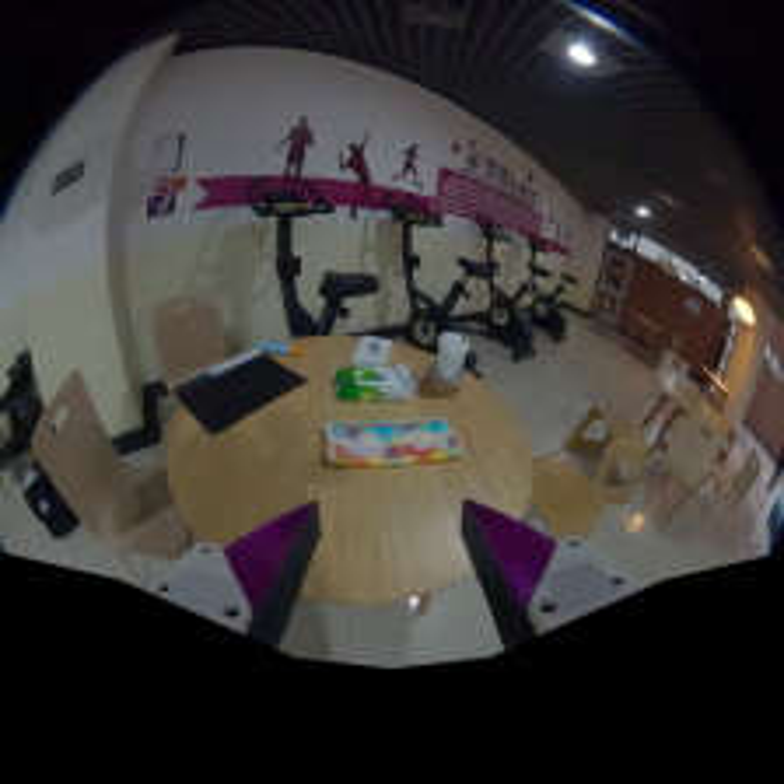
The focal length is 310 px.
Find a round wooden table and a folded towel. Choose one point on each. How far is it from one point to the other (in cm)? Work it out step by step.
Round wooden table: pixel (281, 491), depth: about 50.9 cm
Folded towel: pixel (390, 442), depth: about 64.7 cm
Offset in the image plane: about 20.9 cm
Depth offset = 64.7 - 50.9 = 13.8 cm
Straight-line distance = sqrt(offset in the image plane^2 + depth offset^2) = sqrt(20.9^2 + 13.8^2) = 25.0 cm
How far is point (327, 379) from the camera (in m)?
0.851
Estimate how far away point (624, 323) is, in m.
5.346
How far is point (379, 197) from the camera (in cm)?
225.1
